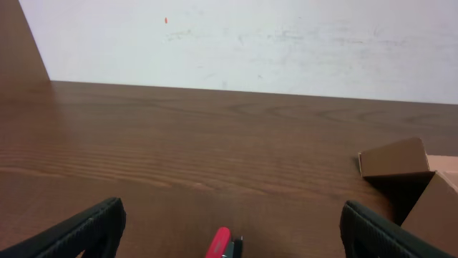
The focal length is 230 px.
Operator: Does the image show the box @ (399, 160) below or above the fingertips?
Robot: above
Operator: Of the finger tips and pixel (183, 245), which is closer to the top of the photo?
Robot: the finger tips
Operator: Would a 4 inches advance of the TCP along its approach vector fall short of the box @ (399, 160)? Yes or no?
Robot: yes
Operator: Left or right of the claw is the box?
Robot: right
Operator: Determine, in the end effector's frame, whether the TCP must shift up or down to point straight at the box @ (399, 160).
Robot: down
